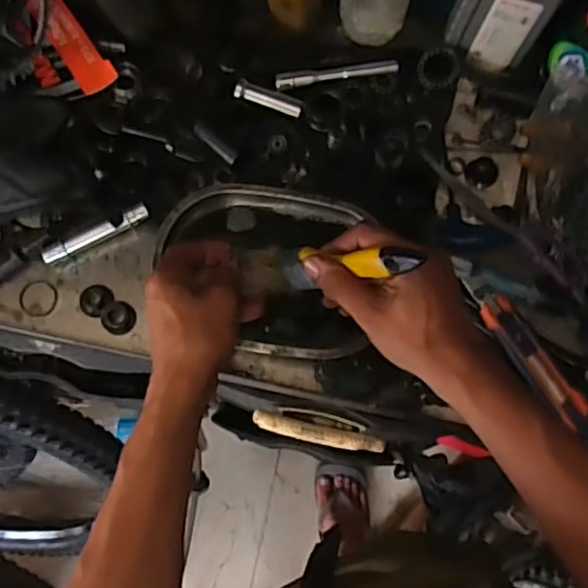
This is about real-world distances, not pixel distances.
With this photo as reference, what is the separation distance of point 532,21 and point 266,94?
0.25 metres

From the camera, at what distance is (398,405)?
0.59 metres

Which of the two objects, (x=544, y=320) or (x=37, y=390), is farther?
(x=37, y=390)

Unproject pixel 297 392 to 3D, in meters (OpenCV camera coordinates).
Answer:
(0.003, 0.090, 0.586)

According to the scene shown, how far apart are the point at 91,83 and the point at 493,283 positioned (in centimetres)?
43.5

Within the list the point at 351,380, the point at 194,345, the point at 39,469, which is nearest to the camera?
the point at 194,345

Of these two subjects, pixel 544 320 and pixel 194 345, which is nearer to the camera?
pixel 194 345

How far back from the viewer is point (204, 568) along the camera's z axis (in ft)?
4.43

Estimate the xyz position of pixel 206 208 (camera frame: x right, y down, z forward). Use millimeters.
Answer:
(-83, -81, 597)

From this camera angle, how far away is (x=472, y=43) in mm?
624

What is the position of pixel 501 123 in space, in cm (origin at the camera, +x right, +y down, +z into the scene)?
(21.1, -17.4, 64.9)

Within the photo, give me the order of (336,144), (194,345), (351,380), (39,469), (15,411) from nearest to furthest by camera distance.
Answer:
(194,345), (351,380), (336,144), (15,411), (39,469)

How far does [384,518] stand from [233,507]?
0.32 metres

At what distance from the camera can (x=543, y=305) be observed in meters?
0.60

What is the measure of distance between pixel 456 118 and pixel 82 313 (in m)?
0.43

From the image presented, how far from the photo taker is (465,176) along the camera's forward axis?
646 mm

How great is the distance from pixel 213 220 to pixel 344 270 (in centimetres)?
19.0

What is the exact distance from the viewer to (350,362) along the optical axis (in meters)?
0.57

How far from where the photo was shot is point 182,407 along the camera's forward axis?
428 mm

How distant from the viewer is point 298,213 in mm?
614

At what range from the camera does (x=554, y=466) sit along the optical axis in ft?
1.33

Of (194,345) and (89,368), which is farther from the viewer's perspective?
(89,368)

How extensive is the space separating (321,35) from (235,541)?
3.506 feet
